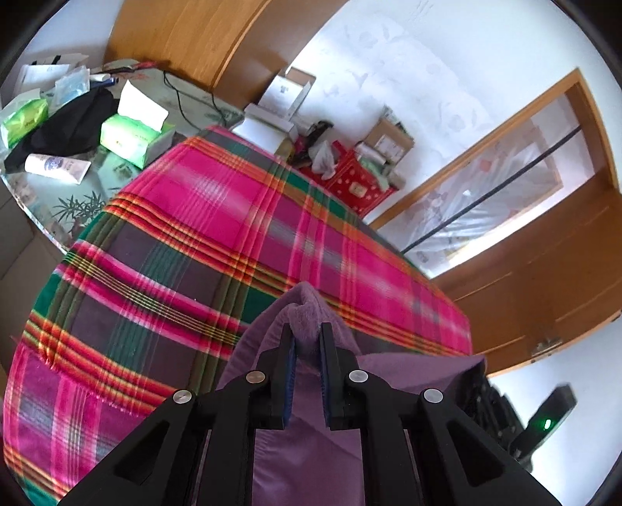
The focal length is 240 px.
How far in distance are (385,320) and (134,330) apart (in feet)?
1.03

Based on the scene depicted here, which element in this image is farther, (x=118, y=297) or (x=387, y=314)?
(x=387, y=314)

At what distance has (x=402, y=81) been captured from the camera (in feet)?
2.71

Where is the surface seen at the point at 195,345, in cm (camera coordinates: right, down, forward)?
(-9.5, 6.5, 17.5)

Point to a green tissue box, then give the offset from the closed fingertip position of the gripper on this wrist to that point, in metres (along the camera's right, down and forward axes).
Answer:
(131, 136), offset (-0.310, -0.263, 0.154)

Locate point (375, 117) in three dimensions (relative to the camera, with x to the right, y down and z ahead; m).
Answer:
(0.329, -0.753, 1.007)

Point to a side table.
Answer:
(51, 187)

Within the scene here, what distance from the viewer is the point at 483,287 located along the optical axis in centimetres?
131.5

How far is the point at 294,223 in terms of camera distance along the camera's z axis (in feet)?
1.02

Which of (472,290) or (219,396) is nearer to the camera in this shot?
(219,396)

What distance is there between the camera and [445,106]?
833 millimetres

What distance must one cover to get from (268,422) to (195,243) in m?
0.19

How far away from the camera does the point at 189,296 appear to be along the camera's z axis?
0.622ft

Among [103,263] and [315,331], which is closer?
[315,331]

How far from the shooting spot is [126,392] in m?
0.12

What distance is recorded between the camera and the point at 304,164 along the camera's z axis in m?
1.15

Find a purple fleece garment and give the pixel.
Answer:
(306, 307)

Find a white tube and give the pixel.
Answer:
(58,167)

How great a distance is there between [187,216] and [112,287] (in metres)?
0.11

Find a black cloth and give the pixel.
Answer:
(70,124)

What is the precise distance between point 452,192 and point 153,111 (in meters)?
1.68

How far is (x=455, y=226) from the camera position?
1.55 meters
